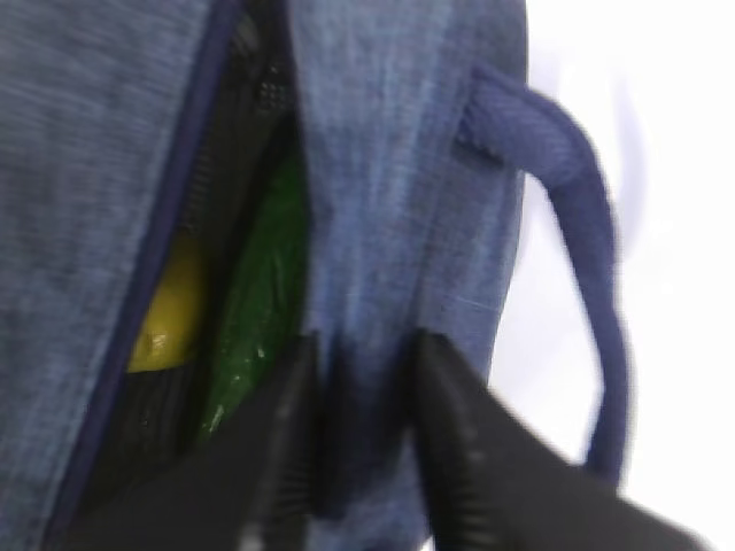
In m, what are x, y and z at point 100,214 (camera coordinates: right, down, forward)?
(-0.070, -0.011, 0.146)

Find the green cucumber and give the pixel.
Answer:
[257,299]

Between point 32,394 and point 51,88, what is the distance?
79mm

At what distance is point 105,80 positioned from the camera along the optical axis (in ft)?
0.47

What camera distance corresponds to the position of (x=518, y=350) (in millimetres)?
272

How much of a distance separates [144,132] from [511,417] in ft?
0.38

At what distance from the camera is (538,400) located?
26.9 centimetres

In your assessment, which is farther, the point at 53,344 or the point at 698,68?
the point at 698,68

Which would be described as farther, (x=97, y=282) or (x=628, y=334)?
(x=628, y=334)

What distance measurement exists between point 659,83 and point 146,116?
0.23 meters

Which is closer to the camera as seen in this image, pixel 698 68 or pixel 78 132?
pixel 78 132

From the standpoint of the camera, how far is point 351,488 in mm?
112

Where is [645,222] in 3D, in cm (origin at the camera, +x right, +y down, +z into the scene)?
(12.6, -1.5, 26.0)

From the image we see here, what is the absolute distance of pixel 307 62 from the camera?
0.338 feet

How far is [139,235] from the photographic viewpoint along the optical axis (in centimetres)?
15.0

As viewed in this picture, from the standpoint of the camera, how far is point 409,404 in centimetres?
11.5

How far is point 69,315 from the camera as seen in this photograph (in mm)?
148

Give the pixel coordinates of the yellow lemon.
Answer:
(171, 310)

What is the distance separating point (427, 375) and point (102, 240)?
0.313 ft
